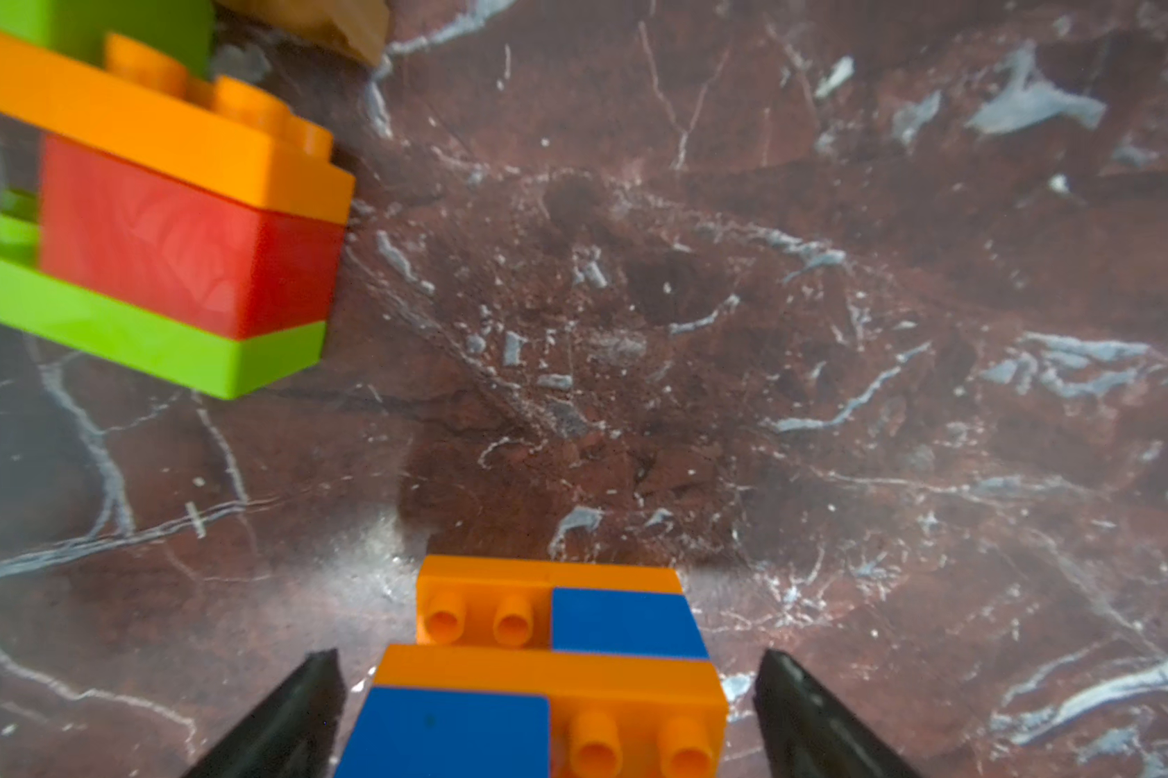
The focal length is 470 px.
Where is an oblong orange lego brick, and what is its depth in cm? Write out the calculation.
Position in the image: (133, 119)
Endpoints: (103, 150), (139, 53)
Apparent size = √((139 - 103)² + (150 - 53)²) = 103 px
True size ≈ 1.4 cm
Depth = focal length × true size / apparent size = 470 × 1.4 / 103 = 6.4 cm
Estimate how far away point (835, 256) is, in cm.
10.1
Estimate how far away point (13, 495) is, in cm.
11.6
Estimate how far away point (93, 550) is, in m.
0.120
